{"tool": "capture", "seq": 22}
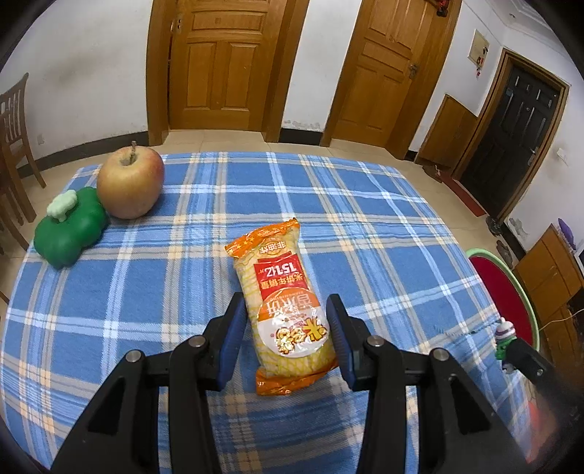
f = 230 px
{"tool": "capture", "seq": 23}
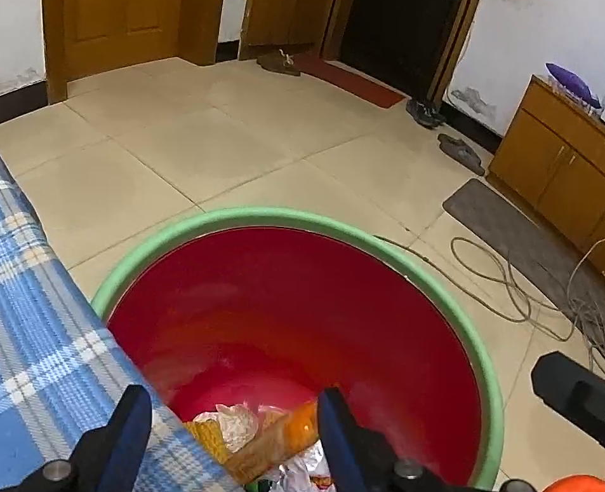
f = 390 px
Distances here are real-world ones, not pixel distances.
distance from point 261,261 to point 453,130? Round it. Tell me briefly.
225 centimeters or so.

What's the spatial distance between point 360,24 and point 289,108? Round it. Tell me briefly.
It comes to 126 centimeters.

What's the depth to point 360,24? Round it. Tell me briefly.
Looks like 244 centimeters.

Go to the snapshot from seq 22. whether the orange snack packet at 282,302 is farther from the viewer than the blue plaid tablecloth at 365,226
No.

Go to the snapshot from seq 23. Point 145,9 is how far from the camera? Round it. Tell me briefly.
Depth: 167 centimeters.

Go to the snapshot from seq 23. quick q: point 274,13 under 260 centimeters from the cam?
Yes.

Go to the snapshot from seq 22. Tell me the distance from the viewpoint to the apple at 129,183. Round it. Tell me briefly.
15 centimeters from the camera.

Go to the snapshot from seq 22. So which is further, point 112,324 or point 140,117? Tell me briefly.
Point 140,117, it's more distant.

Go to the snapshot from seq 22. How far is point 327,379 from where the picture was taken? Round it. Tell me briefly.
Roughly 12 centimeters from the viewpoint.

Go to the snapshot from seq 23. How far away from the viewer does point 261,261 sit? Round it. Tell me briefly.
It's 28 centimeters away.

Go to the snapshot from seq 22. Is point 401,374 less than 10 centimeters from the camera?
Yes.

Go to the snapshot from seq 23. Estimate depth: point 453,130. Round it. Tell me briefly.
219 centimeters or so.

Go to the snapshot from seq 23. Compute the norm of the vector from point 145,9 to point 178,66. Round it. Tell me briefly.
My estimate is 39 centimeters.

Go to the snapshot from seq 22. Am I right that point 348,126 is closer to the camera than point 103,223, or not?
No.

